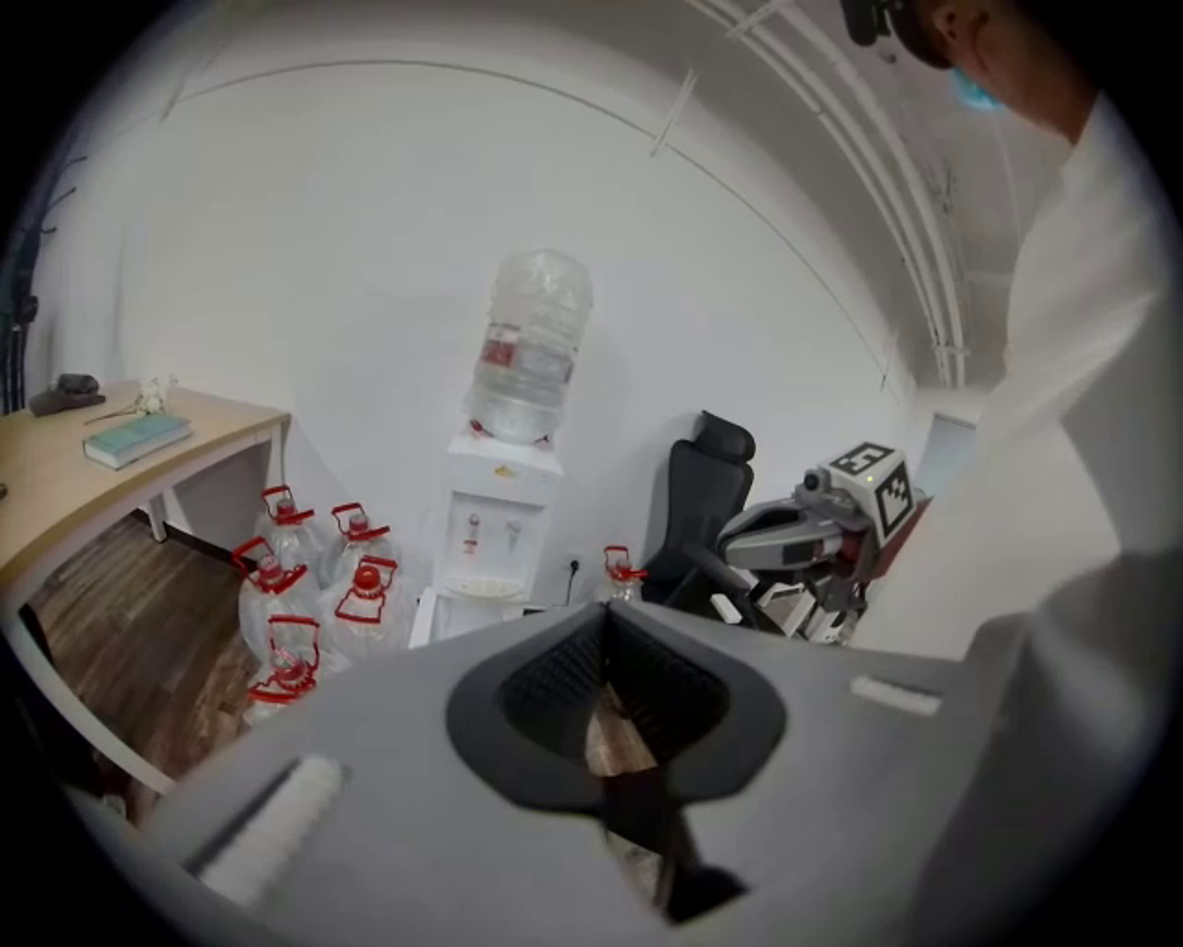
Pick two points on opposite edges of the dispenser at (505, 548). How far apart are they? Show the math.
Actual size ≈ 27.6 cm
Endpoints: (444, 537), (541, 555)
Apparent size = √((541 - 444)² + (555 - 537)²) = 99 px
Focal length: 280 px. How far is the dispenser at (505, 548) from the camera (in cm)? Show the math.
Depth = focal length · actual size / apparent size = 280 · 27.6 / 99 = 78.1 cm
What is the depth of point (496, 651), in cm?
6.9
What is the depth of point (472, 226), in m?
0.662
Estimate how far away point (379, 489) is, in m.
0.813
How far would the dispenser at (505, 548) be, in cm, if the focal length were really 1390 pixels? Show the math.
Depth = focal length · actual size / apparent size = 1390 · 27.6 / 99 = 387.5 cm
